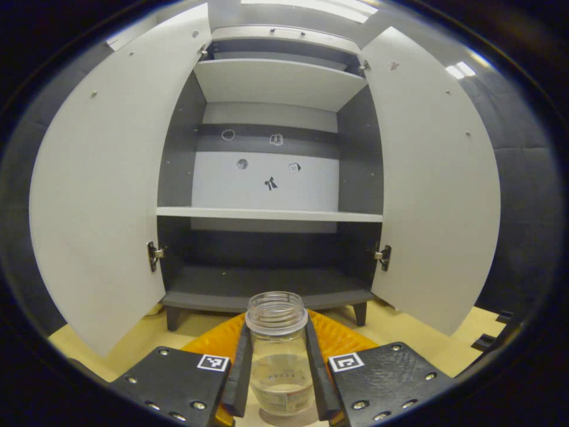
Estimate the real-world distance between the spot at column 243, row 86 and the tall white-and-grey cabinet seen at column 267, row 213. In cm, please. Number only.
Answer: 50.4
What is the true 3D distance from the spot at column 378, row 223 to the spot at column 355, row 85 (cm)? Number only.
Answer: 47.7
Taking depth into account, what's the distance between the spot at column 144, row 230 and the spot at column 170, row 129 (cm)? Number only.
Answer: 25.5
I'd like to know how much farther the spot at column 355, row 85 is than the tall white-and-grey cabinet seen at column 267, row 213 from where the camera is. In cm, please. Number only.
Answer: 11.3
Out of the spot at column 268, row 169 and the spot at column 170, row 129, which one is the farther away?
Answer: spot at column 268, row 169
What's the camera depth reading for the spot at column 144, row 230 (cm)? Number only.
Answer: 27.0
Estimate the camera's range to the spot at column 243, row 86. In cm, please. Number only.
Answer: 47.5
